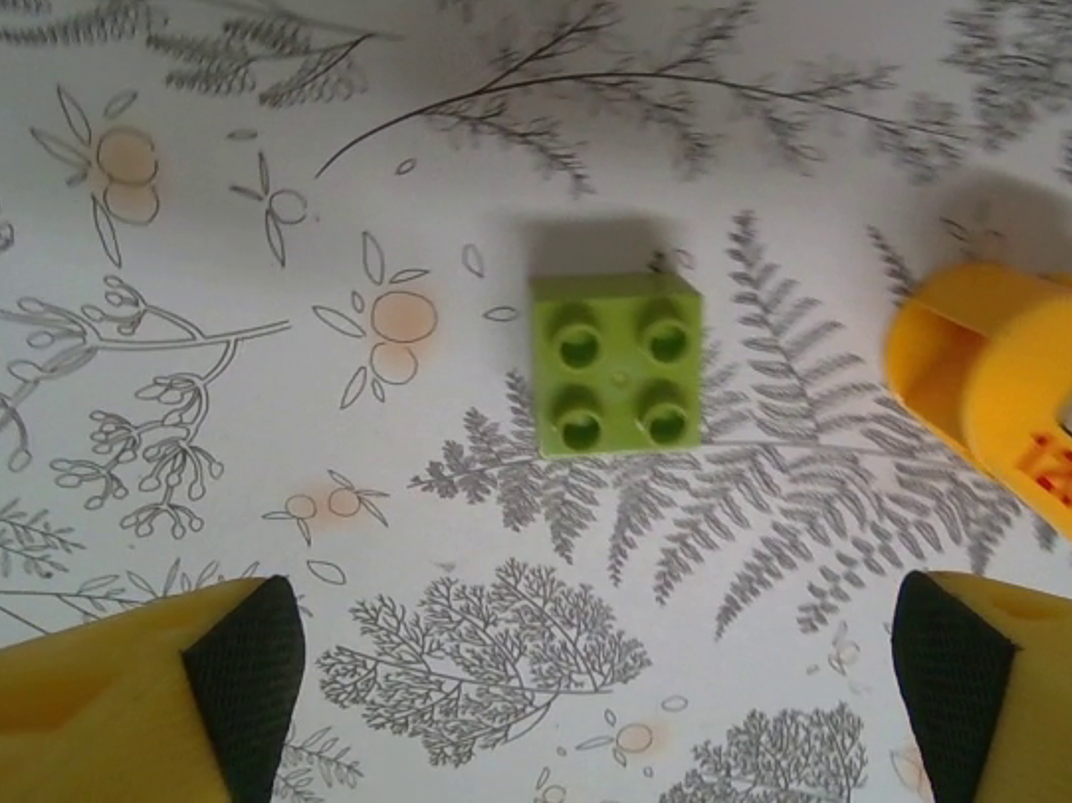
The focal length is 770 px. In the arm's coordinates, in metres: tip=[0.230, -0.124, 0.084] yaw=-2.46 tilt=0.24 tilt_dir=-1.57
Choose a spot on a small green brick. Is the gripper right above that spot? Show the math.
Small green brick: pixel (615, 363)
Going straight down, the gripper lands at: (550, 440)
Offset right in the image ≈ 0.012 m
Offset up in the image ≈ 0.015 m
Image right, in the arm's axes = (cos(yaw), sin(yaw)) = (cos(-2.46), sin(-2.46)) = (-0.777, -0.630)
Image up, in the arm's axes = (-sin(yaw), cos(yaw)) = (0.630, -0.777)
Move = offset right · image right + offset up · image up = 0.012 · (-0.777, -0.630) + 0.015 · (0.630, -0.777) = (0.000, -0.019) m
Goal = tip + move = (0.230, -0.124) + (0.000, -0.019) = (0.230, -0.143) m
Distance to move = √(0.000² + (-0.019)²) = 0.019 m
Lined up (within 0.02 m)? 0.019 < 0.02, so yes
